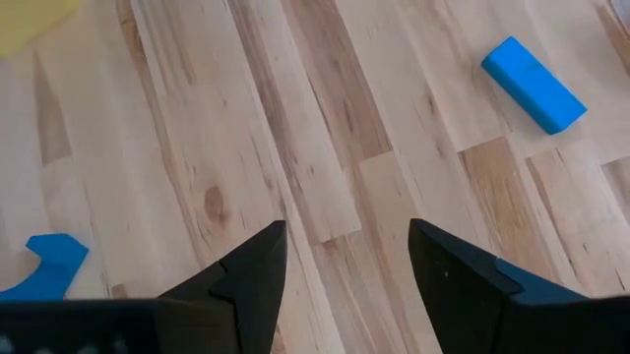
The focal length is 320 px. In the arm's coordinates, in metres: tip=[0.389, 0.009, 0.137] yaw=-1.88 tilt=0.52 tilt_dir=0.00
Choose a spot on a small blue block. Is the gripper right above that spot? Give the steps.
Small blue block: at (510, 64)
Where the gripper would land: (366, 225)
Gap right in the picture ~ 0.107 m
Gap up in the picture ~ 0.118 m
Picture right, in the arm's axes = (cos(yaw), sin(yaw)) = (cos(-1.88), sin(-1.88)) = (-0.304, -0.953)
Picture up, in the arm's axes = (-sin(yaw), cos(yaw)) = (0.953, -0.304)
Move = gap right * picture right + gap up * picture up = 0.107 * (-0.304, -0.953) + 0.118 * (0.953, -0.304) = (0.080, -0.138) m
Goal = tip + move = (0.389, 0.009) + (0.080, -0.138) = (0.469, -0.129) m
Length of the move = sqrt(0.080**2 + (-0.138)**2) = 0.160 m
Lined up (within 0.02 m)? 0.160 >= 0.02, so no
